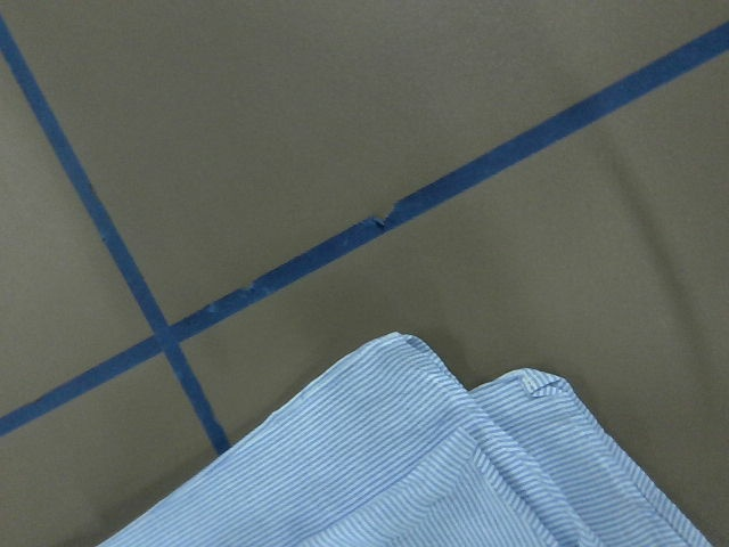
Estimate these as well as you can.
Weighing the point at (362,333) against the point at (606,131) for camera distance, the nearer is the point at (606,131).
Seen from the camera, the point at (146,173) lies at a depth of 26.2 cm.
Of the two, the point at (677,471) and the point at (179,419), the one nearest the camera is the point at (677,471).
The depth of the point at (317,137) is 24.1 cm.
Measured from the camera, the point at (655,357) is 21.8 cm away.
